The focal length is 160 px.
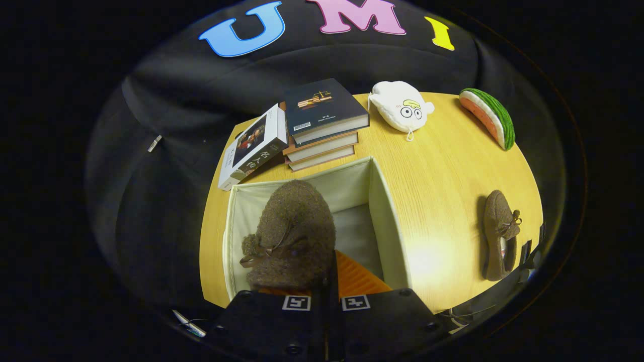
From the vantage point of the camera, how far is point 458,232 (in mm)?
254

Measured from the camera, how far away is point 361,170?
0.654 ft

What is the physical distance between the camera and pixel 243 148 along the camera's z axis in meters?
0.386

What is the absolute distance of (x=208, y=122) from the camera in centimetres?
56.0

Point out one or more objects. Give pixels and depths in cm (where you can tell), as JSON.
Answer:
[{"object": "watermelon-slice toy", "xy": [487, 116]}, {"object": "held shoe", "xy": [295, 237]}, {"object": "wooden table", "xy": [453, 166], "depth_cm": 32.4}, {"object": "storage box", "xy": [387, 221]}, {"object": "white plush toy", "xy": [401, 106], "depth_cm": 33.4}]

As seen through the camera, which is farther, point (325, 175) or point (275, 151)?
point (275, 151)

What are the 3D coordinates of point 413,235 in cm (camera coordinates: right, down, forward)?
(17.0, 10.7, 28.2)

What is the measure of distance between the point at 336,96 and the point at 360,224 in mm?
345

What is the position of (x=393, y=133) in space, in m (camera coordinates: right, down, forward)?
(0.184, -0.171, 0.412)

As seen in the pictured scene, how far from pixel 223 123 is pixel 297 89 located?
42.6 centimetres

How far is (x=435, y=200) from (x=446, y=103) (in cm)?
48.8

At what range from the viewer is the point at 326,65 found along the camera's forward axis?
45.8 centimetres

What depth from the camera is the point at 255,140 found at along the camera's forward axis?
1.180 ft

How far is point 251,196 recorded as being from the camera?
0.219m

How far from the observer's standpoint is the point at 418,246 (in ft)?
0.877

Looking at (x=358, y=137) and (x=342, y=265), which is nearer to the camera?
(x=342, y=265)

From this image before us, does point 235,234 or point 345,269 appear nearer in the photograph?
point 345,269

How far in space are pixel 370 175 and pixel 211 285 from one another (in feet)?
1.728
